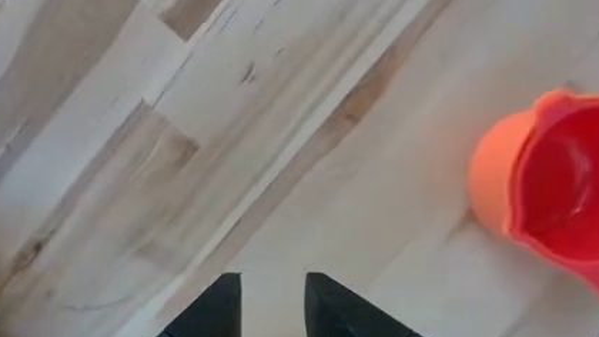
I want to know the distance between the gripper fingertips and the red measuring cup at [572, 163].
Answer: 24.6 centimeters from the fingertips.
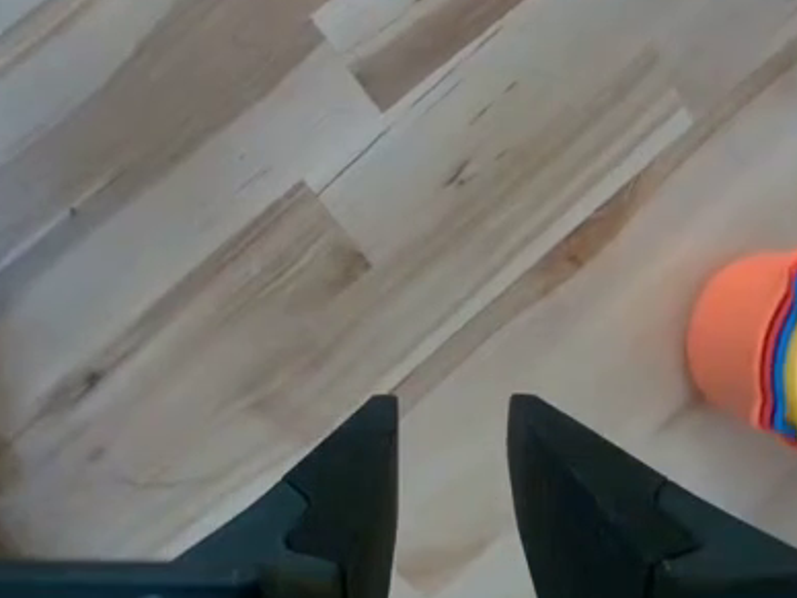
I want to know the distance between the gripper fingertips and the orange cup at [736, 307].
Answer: 21.4 centimeters from the fingertips.
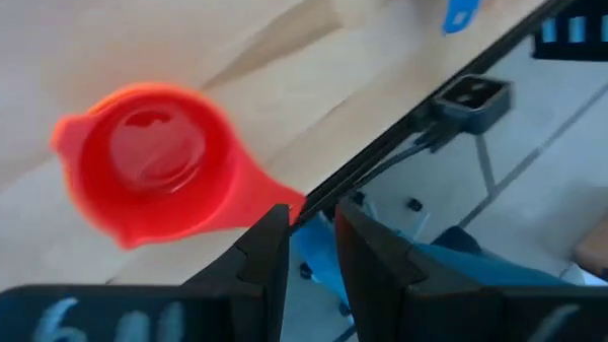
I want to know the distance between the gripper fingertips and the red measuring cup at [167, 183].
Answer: 13.3 centimeters from the fingertips.
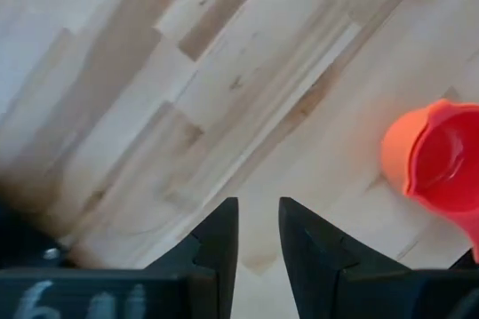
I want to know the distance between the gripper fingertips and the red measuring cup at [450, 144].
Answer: 22.8 centimeters from the fingertips.
